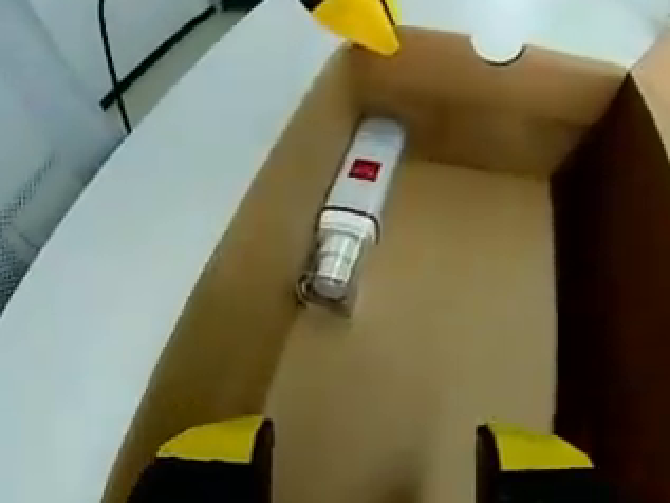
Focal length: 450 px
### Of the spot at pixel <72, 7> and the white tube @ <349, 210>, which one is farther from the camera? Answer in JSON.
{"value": "spot at pixel <72, 7>"}

